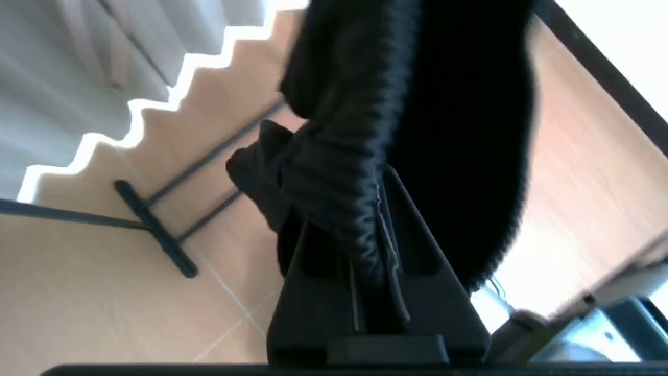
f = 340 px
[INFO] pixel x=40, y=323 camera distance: 1025 millimetres
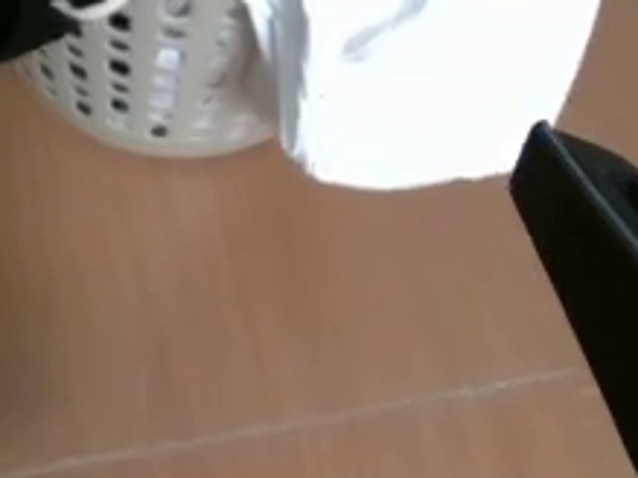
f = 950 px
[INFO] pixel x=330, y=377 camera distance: 770 millimetres
